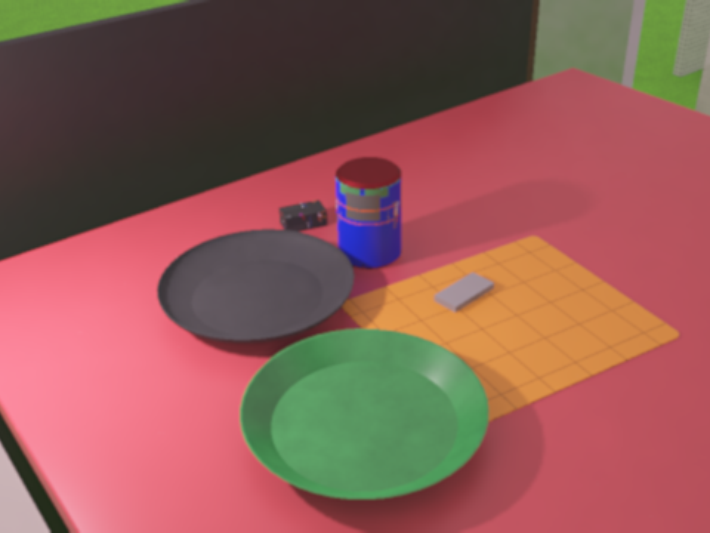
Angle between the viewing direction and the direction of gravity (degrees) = 57
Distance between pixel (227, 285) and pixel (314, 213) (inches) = 6
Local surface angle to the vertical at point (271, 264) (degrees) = 87
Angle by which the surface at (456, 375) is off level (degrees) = 40
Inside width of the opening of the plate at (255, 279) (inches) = 8
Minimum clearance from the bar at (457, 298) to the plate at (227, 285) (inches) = 3
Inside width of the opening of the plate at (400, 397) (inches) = 8
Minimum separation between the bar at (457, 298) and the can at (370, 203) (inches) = 3
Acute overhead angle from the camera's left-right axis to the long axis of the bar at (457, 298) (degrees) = 43
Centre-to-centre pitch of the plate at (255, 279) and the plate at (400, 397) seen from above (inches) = 9
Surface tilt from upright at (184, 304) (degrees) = 71
